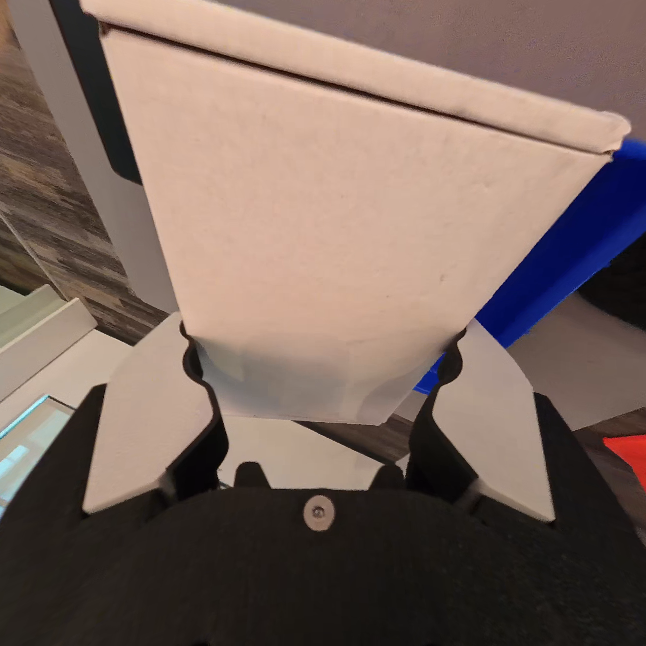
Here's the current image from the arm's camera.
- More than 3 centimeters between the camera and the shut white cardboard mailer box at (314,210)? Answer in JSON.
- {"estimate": true}
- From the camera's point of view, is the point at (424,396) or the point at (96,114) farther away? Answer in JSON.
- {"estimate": "point at (424,396)"}
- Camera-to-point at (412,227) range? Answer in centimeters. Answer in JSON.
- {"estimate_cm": 7.0}
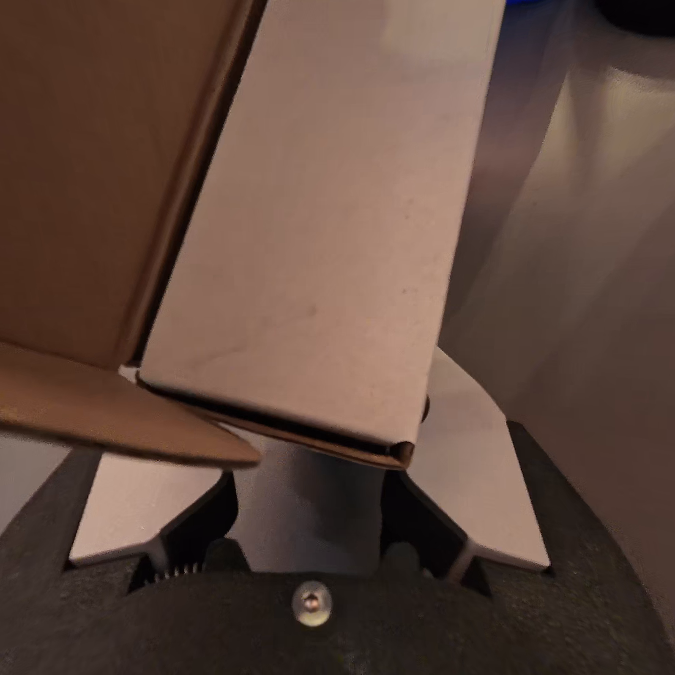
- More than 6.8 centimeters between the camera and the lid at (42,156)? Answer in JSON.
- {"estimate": false}
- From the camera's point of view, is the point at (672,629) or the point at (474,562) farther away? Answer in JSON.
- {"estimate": "point at (672,629)"}
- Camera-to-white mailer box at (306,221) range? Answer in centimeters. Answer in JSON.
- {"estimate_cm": 6.2}
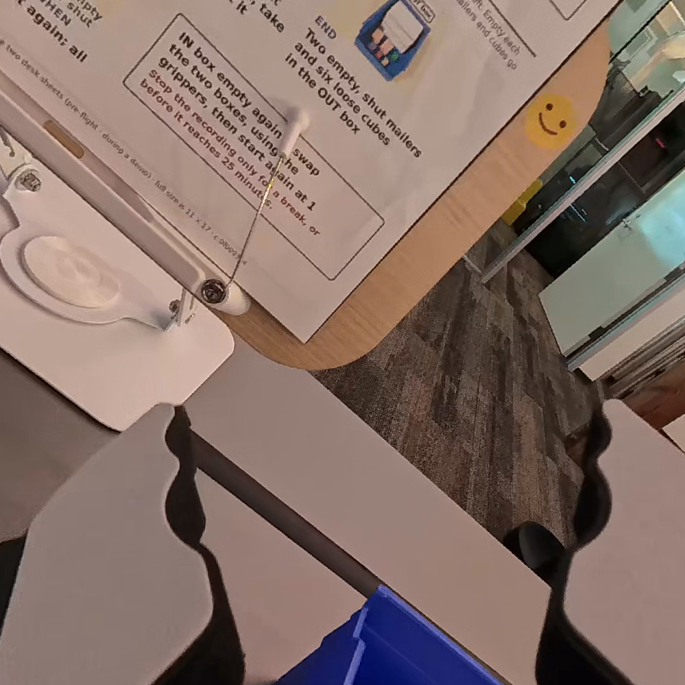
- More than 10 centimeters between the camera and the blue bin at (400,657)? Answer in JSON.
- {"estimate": true}
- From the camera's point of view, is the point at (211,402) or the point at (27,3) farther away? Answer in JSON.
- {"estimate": "point at (211,402)"}
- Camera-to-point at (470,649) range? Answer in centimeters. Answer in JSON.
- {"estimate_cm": 42.2}
